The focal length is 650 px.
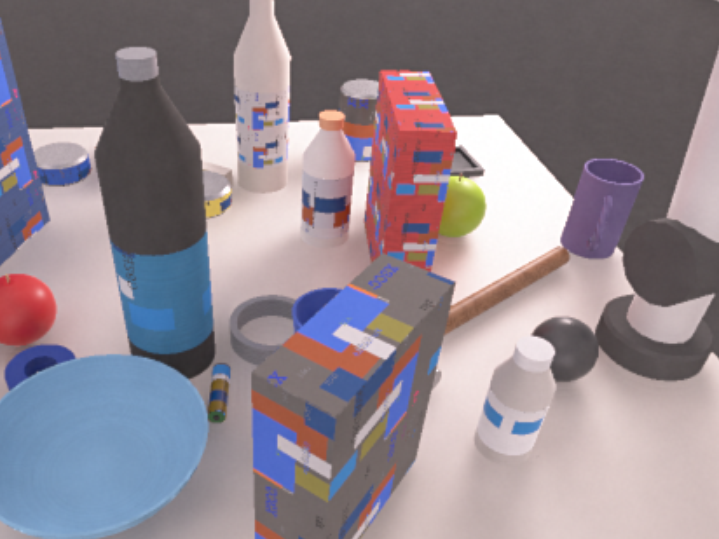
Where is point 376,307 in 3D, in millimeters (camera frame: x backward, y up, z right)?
(-436, -26, 11)

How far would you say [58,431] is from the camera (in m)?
0.559

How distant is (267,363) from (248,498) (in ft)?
0.683

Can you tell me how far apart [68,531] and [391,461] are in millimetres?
258

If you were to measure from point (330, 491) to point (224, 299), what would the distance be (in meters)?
0.394

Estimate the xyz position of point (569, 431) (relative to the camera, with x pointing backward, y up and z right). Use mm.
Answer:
(-633, -155, 199)

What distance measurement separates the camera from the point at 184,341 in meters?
0.609

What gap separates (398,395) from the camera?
0.450 meters

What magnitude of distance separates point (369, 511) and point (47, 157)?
72.2 cm

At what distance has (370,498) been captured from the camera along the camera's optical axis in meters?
0.493

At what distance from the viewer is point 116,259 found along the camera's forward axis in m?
0.563

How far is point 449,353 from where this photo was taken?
27.89 inches

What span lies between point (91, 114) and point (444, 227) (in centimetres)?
224.6

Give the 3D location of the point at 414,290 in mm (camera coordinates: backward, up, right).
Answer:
(-456, -15, 38)

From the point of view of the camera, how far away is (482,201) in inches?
34.04

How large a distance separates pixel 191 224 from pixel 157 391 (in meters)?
0.164

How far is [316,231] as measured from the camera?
0.840 metres

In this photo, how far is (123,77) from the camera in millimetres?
487
